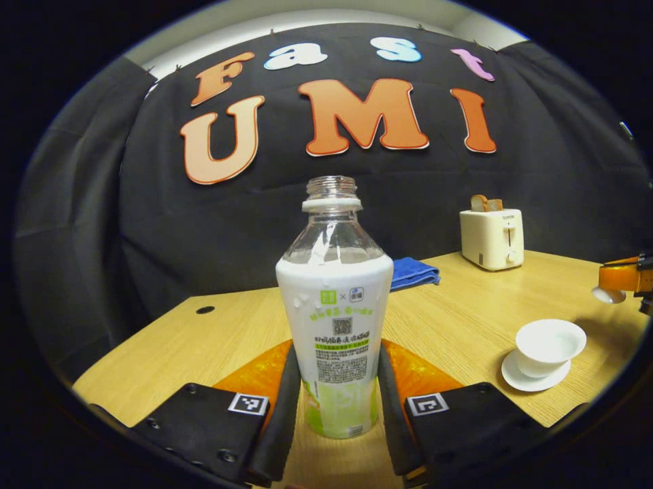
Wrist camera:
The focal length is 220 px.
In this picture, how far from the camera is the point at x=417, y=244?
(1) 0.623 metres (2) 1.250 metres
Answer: 1
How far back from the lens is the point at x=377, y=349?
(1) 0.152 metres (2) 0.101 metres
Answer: 2
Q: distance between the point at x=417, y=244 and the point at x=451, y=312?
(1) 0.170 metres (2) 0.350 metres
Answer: 2
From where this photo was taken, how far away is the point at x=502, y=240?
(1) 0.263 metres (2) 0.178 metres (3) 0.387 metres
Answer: 3
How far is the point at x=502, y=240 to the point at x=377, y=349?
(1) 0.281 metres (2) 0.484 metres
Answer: 2
